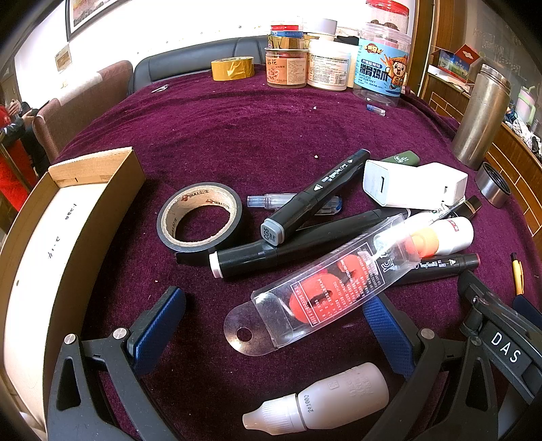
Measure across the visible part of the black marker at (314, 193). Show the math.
Actual span ~ 1.4 cm
Endpoints: (308, 186), (323, 204)
Apparent span = sqrt((323 - 308)**2 + (204 - 186)**2) = 23 px
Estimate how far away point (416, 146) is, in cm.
21.8
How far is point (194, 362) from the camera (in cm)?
8.7
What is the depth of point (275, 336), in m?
0.083
